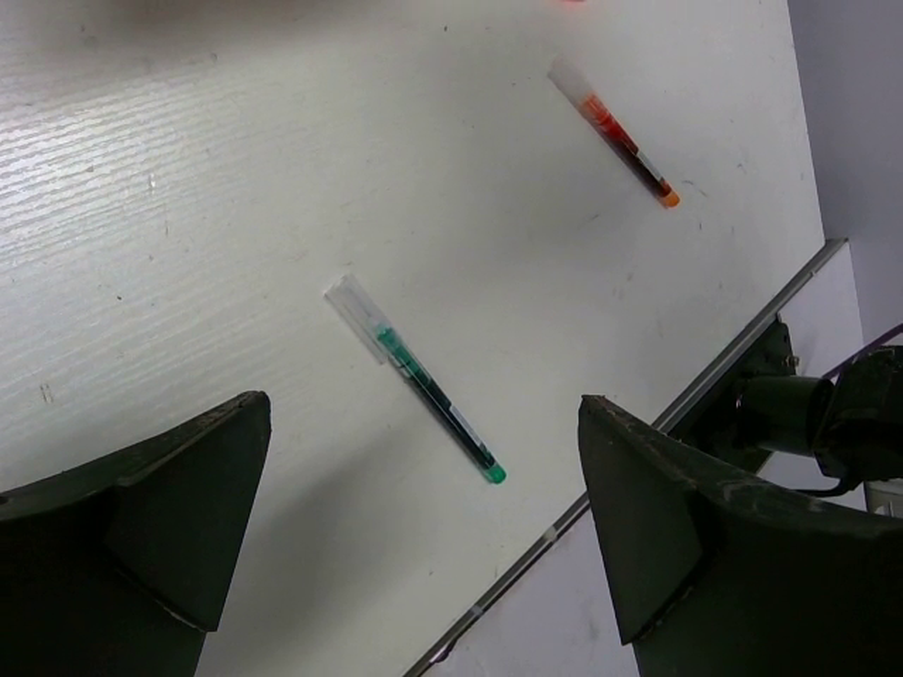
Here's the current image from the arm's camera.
Measured sideways from the fingers, the position of the green-ended marker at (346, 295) is 38 mm left.
The remaining forward travel before the fingers are even with the green-ended marker is 93 mm.
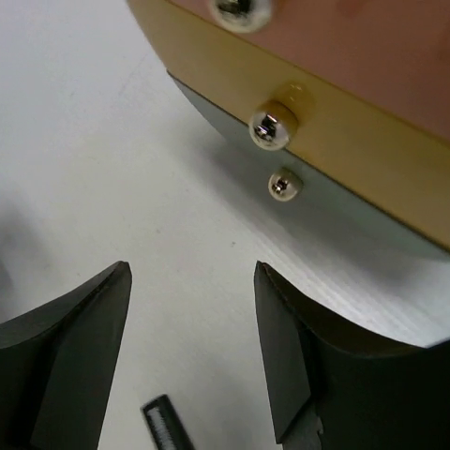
Measured sideways from the fingers, the position of the orange drawer at (427, 61) is 63 mm right.
The remaining forward travel before the fingers are even with the orange drawer at (427, 61) is 12 mm.
